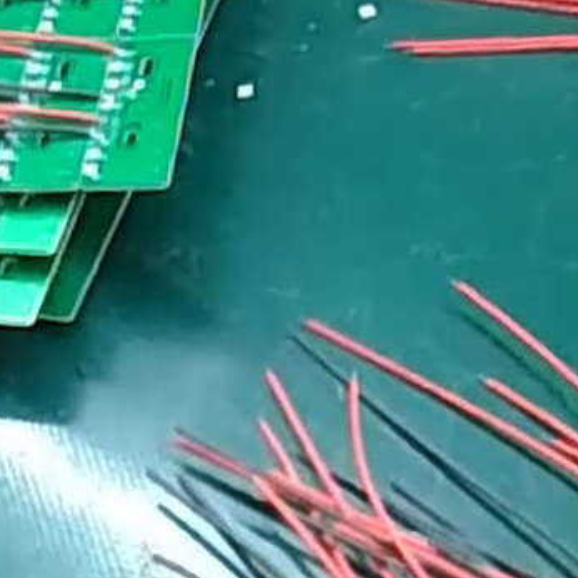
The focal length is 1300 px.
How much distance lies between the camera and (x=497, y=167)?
12.47 inches

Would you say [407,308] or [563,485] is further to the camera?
[407,308]

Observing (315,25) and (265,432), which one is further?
(315,25)

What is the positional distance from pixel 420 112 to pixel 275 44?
48mm

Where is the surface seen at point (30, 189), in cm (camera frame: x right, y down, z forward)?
(-5.7, -2.2, 28.7)

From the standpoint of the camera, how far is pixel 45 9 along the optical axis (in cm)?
31.9

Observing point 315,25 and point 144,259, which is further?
point 315,25

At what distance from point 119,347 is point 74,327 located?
0.46 inches

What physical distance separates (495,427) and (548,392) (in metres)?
0.01

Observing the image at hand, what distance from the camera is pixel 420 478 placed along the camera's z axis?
0.27 m

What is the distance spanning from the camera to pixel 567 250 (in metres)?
0.30

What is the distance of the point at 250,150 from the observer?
13.03 inches

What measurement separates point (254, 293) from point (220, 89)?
6.9 cm

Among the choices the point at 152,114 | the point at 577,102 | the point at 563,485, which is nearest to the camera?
the point at 563,485

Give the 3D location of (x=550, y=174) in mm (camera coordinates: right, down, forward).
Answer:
(63, -28, 313)

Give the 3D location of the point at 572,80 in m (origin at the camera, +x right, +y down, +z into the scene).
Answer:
(0.073, -0.054, 0.333)

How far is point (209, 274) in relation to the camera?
305 mm

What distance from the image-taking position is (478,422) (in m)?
0.27

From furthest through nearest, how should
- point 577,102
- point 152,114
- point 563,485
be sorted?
point 577,102 → point 152,114 → point 563,485

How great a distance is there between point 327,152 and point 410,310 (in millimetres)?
54

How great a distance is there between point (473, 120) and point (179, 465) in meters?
0.12

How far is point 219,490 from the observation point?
26.4cm

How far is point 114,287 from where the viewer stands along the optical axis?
0.30 meters
